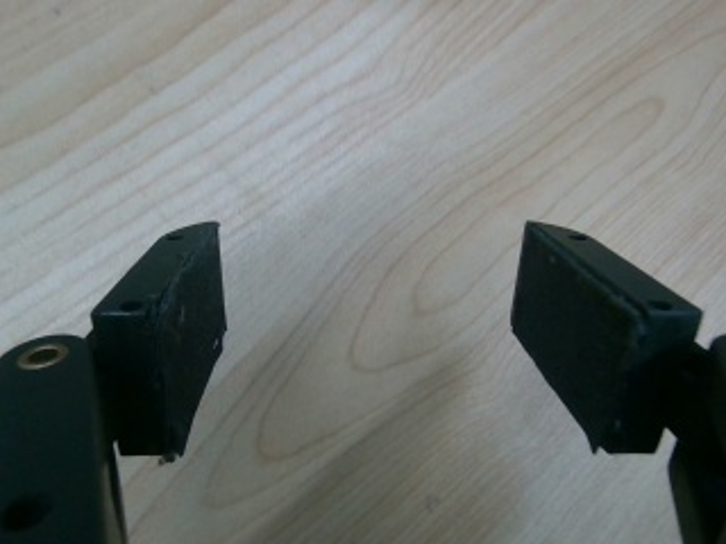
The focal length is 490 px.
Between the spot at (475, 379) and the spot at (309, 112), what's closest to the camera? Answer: the spot at (475, 379)
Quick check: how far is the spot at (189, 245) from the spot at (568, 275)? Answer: 6.9 cm
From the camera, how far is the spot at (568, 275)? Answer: 8.9 cm
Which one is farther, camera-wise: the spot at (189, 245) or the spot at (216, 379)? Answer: the spot at (216, 379)
